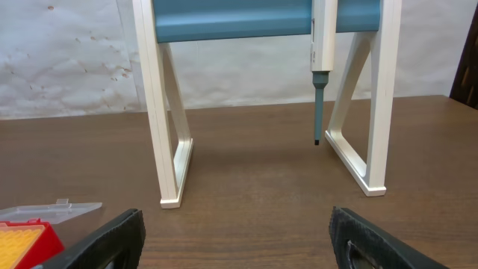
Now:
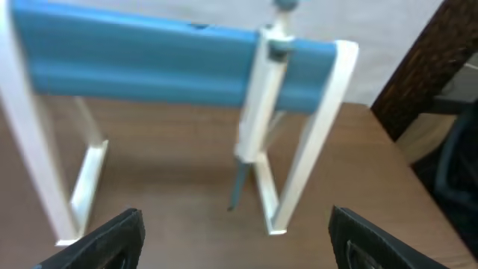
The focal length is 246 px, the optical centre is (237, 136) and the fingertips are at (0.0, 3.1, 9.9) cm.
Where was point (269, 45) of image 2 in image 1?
out of view
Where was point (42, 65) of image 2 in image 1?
[163, 17]
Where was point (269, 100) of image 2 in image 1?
[332, 7]
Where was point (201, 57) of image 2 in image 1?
out of view
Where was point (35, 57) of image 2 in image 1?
[158, 11]
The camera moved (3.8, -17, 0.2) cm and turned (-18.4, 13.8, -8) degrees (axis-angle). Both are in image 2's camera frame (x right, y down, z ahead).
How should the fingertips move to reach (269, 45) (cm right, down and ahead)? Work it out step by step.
In image 1: out of view, so can't triangulate
Estimated depth: about 20.2 cm
Right of the camera = (x - centre x) * depth / focal length = (269 - 237) * 20.2 / 246 = 2.6 cm
Down from the camera = (y - centre y) * depth / focal length = (45 - 136) * 20.2 / 246 = -7.5 cm
Offset = (right, down, depth) - fingertips = (2.6, -7.5, 20.2) - (0.0, 3.1, 9.9) = (2.6, -10.6, 10.3) cm
Would closing now pinch that exact spot? no
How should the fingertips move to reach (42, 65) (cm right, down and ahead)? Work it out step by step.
In image 1: (163, 17)
Lens distortion: small
Corrected for the turn = (163, 17) rotated by (18.4, -13.8, 8) degrees = (91, -149)
Parallax in y = -149 - 65 = -214 px
Pixels from centre = -149 - 136 = -285 px
Depth = (focal length * move down - pixels from centre * move ahead) / parallax = (246 * (-17) - (-285) * 0.2) / (-214) = (-4182 - (-57)) / (-214) = -4125 / (-214) = 19.3 cm
Right of the camera: about -15.5 cm
Down from the camera: about -5.6 cm
Offset = (right, down, depth) - fingertips = (-15.5, -5.6, 19.3) - (0.0, 3.1, 9.9) = (-15.5, -8.7, 9.4) cm
Would closing now pinch that exact spot? no
